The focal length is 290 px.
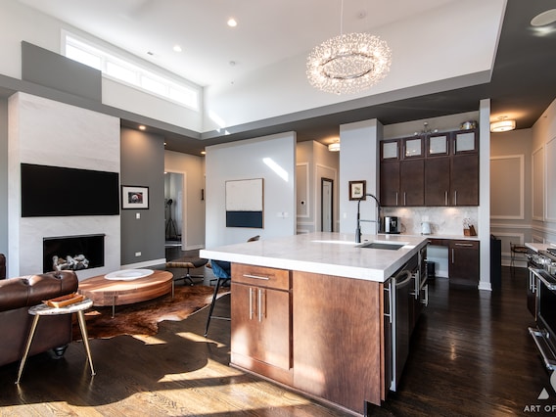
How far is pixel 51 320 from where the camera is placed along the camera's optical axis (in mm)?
2427

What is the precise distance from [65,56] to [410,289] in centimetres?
645

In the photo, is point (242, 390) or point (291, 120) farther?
point (291, 120)

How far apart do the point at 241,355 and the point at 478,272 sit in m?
4.32

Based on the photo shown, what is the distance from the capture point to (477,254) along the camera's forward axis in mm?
4755

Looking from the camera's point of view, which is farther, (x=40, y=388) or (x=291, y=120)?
(x=291, y=120)

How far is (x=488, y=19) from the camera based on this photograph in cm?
411

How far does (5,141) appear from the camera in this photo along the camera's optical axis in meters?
4.76

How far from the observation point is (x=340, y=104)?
212 inches

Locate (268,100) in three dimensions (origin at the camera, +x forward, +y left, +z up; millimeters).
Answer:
(6445, 201, 2390)

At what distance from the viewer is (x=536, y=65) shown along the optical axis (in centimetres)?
352

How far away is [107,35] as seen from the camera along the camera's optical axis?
5452 mm

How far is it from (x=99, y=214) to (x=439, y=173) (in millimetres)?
6394

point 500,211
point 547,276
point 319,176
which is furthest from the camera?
point 319,176

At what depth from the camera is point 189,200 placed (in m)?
9.39

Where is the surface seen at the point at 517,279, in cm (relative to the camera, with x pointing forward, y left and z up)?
(512, -426, -126)

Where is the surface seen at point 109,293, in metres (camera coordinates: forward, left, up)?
(3.44, 1.98, -0.99)

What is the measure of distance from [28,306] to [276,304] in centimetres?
192

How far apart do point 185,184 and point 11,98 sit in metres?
4.84

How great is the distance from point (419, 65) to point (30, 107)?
6.20 metres

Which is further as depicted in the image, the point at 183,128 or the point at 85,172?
the point at 183,128

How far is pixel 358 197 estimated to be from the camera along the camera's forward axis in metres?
5.92

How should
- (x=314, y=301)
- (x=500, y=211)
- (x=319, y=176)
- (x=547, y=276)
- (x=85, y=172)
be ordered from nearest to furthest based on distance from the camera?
(x=314, y=301) → (x=547, y=276) → (x=85, y=172) → (x=500, y=211) → (x=319, y=176)
